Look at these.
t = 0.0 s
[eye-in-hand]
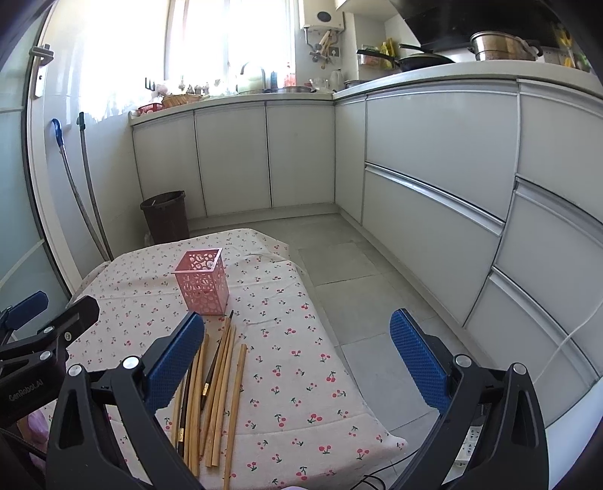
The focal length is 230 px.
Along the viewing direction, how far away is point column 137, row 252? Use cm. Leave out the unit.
60.7
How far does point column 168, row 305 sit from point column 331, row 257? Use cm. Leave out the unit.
76.1
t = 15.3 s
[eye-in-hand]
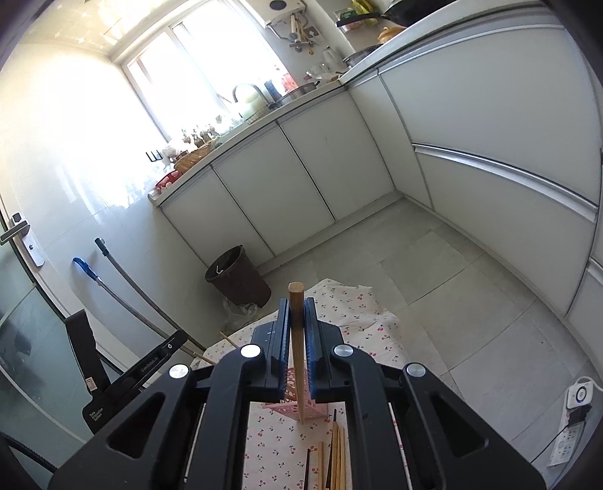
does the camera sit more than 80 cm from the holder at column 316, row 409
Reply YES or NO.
NO
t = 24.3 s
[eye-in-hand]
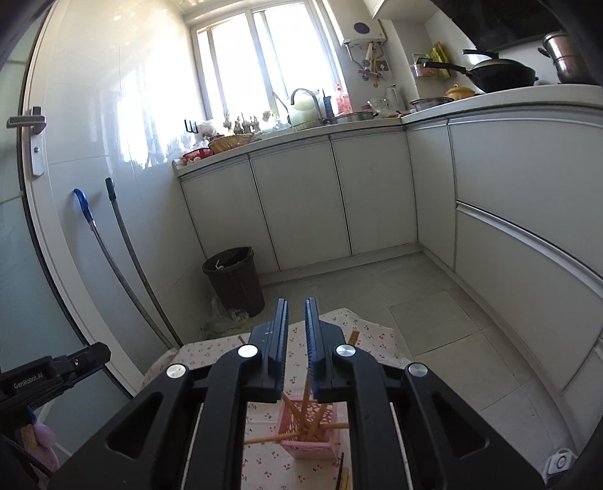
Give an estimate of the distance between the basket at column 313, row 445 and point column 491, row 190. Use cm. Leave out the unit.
77.0
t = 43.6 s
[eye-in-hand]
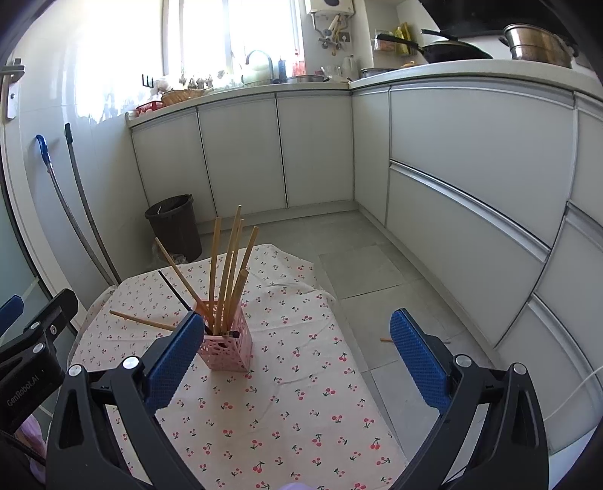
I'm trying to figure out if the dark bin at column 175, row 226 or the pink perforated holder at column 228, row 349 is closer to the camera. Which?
pink perforated holder
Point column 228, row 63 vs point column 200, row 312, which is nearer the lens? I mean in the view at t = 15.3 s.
point column 200, row 312
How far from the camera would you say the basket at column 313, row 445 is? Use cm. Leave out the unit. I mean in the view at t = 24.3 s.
20.1
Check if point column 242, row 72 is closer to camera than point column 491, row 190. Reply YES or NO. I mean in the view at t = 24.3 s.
NO
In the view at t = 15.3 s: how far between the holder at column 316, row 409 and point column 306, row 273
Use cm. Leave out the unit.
91.3
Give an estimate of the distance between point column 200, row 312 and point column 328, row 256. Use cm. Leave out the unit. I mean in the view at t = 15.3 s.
73.1
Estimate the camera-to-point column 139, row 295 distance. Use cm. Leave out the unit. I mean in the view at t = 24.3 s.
66.2
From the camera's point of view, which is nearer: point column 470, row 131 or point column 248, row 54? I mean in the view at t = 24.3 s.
point column 470, row 131
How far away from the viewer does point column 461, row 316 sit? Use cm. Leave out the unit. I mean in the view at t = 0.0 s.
52.3
